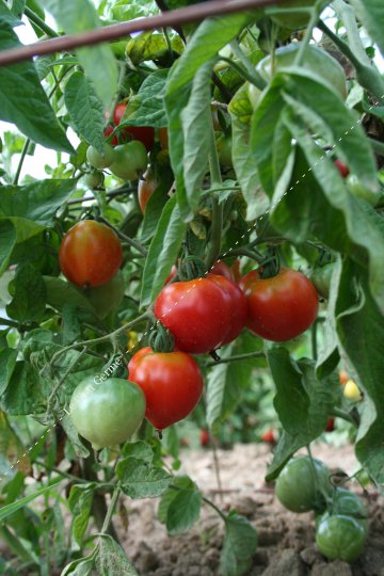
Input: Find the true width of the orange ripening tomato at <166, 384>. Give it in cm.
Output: ~6.8 centimeters
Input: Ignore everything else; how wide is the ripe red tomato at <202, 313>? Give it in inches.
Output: ~3.0 inches
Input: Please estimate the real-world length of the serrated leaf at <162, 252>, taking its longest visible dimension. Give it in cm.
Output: ~8.3 centimeters
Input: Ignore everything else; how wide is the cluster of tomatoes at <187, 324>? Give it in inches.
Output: ~8.8 inches
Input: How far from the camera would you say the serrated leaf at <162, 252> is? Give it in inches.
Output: ~30.0 inches
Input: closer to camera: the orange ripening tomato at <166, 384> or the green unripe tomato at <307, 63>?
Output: the green unripe tomato
